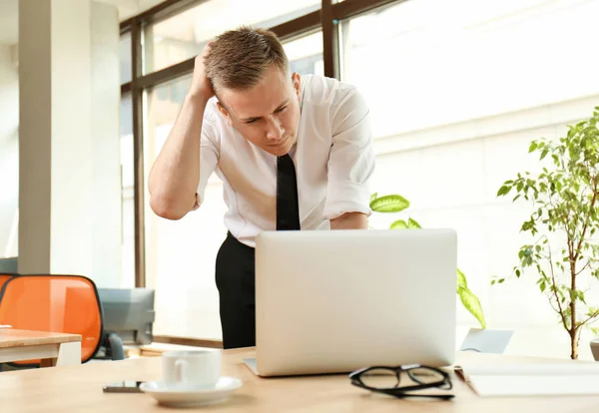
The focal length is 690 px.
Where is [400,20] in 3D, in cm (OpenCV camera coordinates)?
(55, -102, 379)

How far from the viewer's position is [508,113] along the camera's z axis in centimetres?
337

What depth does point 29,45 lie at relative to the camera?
5.01 metres

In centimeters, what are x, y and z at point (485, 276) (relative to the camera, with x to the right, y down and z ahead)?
(92, 35, 344)

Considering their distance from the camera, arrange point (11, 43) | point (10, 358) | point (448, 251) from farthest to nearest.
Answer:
point (11, 43), point (10, 358), point (448, 251)

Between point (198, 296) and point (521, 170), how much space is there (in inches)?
104

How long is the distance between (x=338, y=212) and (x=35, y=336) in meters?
1.29

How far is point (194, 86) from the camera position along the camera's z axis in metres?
1.63

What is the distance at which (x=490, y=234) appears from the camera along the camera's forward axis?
11.3 ft

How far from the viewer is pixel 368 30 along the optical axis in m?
3.93

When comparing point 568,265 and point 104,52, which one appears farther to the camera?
point 104,52

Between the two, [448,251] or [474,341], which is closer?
[448,251]

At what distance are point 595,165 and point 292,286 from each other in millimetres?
2117

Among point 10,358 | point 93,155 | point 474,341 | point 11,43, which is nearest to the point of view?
point 10,358

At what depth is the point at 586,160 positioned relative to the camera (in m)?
2.67

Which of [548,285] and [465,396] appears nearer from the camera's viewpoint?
[465,396]

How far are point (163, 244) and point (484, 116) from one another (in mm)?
2806

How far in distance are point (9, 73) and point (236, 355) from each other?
6.54m

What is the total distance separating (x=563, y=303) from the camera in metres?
3.04

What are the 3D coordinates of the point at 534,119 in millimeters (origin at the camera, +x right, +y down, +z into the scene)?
(1108, -412, 3273)

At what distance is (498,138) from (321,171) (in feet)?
6.16

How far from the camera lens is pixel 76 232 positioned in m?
4.91

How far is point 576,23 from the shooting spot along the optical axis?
3.12 meters
